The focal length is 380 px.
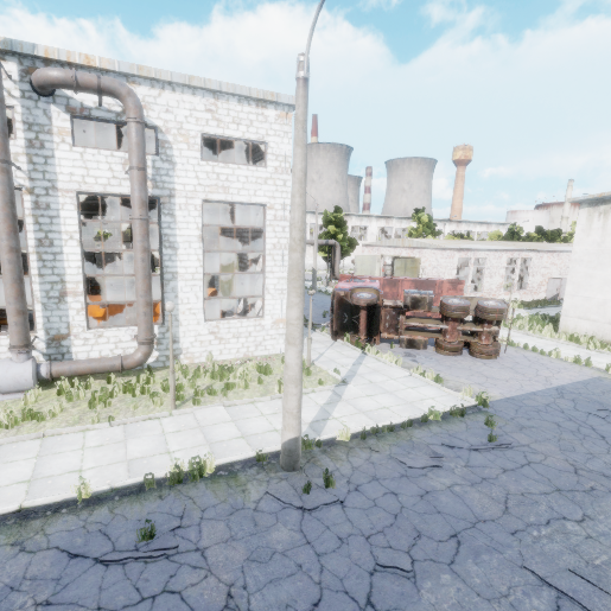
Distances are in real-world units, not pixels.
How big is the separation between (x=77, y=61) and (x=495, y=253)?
3343 centimetres

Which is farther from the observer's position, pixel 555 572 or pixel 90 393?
pixel 90 393

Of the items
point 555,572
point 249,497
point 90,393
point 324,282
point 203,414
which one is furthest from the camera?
point 324,282

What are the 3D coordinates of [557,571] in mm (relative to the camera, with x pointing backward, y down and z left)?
(-6576, 4517, -4254)

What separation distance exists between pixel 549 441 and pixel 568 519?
3507mm

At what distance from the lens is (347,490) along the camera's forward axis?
832 cm

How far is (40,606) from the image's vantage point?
17.5 feet

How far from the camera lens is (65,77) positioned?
11.6m

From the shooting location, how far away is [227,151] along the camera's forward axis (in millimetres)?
23023

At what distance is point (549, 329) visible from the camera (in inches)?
991

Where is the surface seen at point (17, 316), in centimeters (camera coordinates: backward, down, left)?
(-1199, 35, 949)

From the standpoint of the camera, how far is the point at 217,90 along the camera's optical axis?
48.6ft

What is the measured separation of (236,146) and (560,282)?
36111mm

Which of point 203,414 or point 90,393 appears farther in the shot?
point 90,393

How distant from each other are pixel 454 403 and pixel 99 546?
1121cm

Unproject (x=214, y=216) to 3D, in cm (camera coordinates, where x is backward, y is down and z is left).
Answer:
(-2767, -651, 675)

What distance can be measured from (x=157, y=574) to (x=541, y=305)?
38.7 metres

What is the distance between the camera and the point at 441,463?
31.7 ft

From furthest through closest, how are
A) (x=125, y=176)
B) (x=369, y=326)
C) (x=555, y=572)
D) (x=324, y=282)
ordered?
(x=324, y=282), (x=369, y=326), (x=125, y=176), (x=555, y=572)

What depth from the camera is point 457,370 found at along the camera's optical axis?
16843 mm

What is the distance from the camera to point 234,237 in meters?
23.7

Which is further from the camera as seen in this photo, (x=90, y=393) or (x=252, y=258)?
(x=252, y=258)

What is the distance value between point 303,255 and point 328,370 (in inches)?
339
